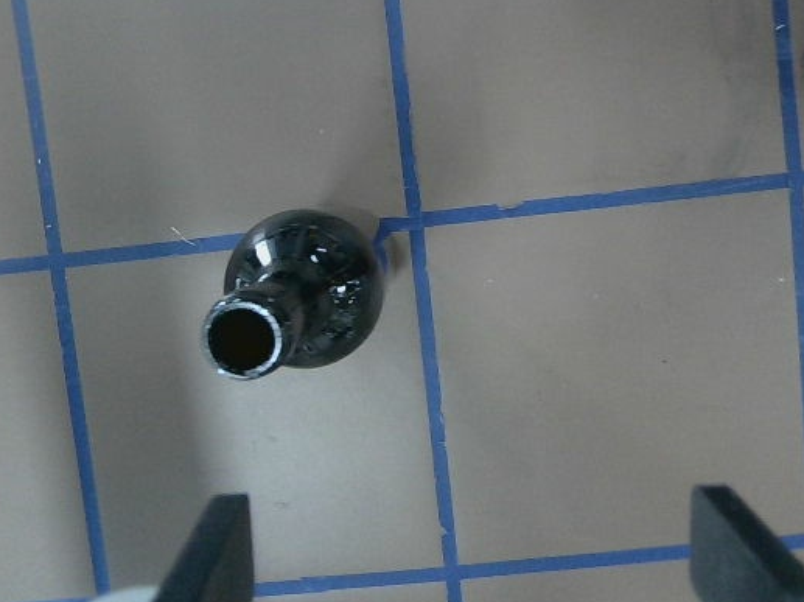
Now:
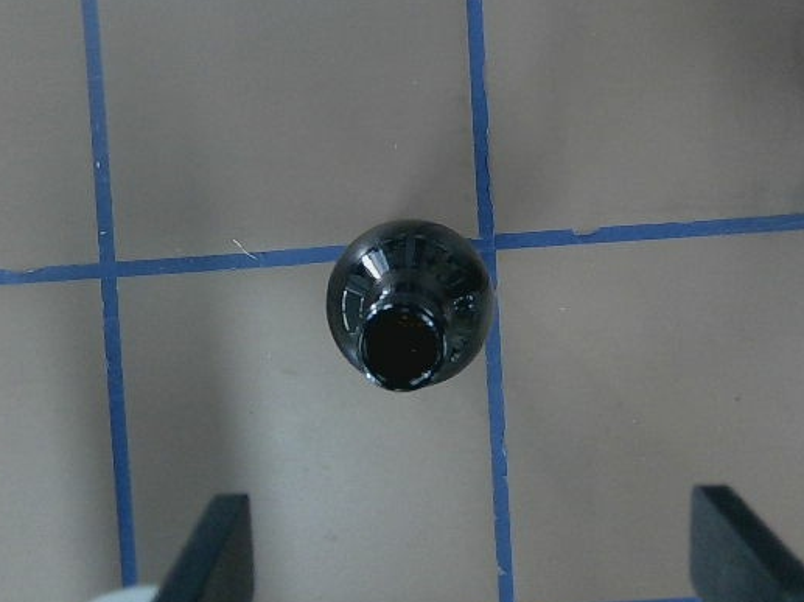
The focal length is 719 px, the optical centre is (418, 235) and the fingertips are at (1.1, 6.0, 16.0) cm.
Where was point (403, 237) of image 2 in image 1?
[297, 226]
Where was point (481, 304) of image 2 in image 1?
[368, 287]
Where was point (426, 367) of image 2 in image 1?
[267, 357]
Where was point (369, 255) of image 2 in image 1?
[263, 243]
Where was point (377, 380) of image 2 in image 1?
[223, 368]
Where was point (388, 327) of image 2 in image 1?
[234, 318]
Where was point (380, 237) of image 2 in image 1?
[275, 225]
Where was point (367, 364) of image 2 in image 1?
[213, 355]
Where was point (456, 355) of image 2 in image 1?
[347, 335]
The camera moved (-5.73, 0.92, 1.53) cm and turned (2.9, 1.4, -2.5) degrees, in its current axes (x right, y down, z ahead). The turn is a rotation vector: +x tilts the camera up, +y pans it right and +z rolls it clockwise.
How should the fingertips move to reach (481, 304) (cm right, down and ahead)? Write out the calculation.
In image 1: (368, 287)
Lens distortion: small
With the camera's turn undone = (368, 287) rotated by (-2.9, -1.4, 2.5) degrees = (347, 321)
Parallax in x = 347 − 481 = -134 px
Pixels from centre = 347 − 418 = -71 px
Depth = (focal length × move right − pixels from centre × move ahead) / parallax = (719 × (-5.73) − (-71) × 1.53) / (-134) = (-4119.87 − (-108.63)) / (-134) = -4011.24 / (-134) = 29.9 cm
Right of the camera = (x − centre x) × depth / focal length = (481 − 418) × 29.9 / 719 = 2.6 cm
Down from the camera = (y − centre y) × depth / focal length = (304 − 235) × 29.9 / 719 = 2.9 cm
Offset = (right, down, depth) − fingertips = (2.6, 2.9, 29.9) − (1.1, 6.0, 16.0) = (1.5, -3.1, 13.9) cm
Is that point where the fingertips would close? no
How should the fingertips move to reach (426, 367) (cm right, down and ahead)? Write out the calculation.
In image 1: (267, 357)
Lens distortion: small
With the camera's turn undone = (267, 357) rotated by (-2.9, -1.4, 2.5) degrees = (241, 388)
Parallax in x = 241 − 426 = -185 px
Pixels from centre = 241 − 418 = -177 px
Depth = (focal length × move right − pixels from centre × move ahead) / parallax = (719 × (-5.73) − (-177) × 1.53) / (-185) = (-4119.87 − (-270.81)) / (-185) = -3849.06 / (-185) = 20.8 cm
Right of the camera = (x − centre x) × depth / focal length = (426 − 418) × 20.8 / 719 = 0.2 cm
Down from the camera = (y − centre y) × depth / focal length = (367 − 235) × 20.8 / 719 = 3.8 cm
Offset = (right, down, depth) − fingertips = (0.2, 3.8, 20.8) − (1.1, 6.0, 16.0) = (-0.9, -2.2, 4.8) cm
Is that point where the fingertips would close? no
